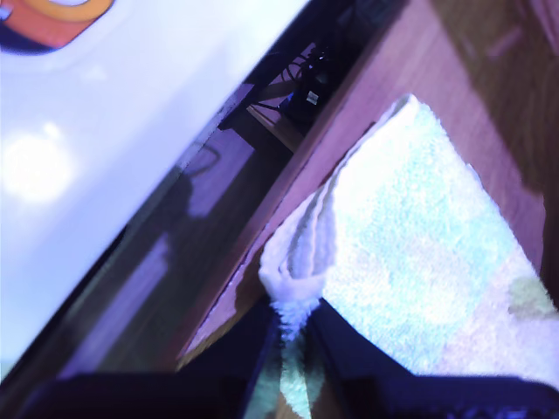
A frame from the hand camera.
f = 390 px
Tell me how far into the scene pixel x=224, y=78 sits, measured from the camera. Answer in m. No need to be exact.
Looks like 0.15 metres.
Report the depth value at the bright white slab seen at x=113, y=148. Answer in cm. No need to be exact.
Looks like 12 centimetres.
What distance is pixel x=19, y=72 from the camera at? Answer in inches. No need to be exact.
Somewhere near 5 inches.
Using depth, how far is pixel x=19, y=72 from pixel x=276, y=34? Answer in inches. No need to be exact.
4 inches
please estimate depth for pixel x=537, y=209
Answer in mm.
The depth is 234 millimetres.
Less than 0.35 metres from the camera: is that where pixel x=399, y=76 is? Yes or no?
Yes
